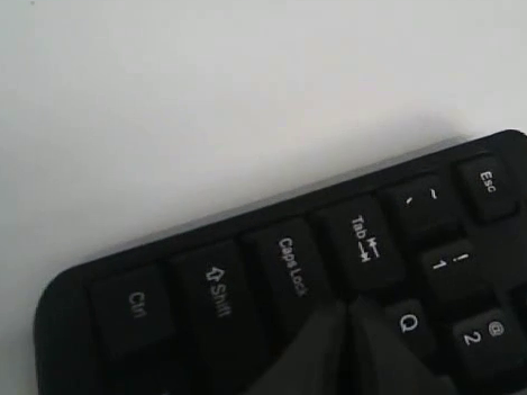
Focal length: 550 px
What lateral offset separates the keyboard at column 216, row 292 from the gripper's fingertips? Write "unknown" for anything that's not in the picture. 1.2 in left
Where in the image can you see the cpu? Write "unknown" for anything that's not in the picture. unknown
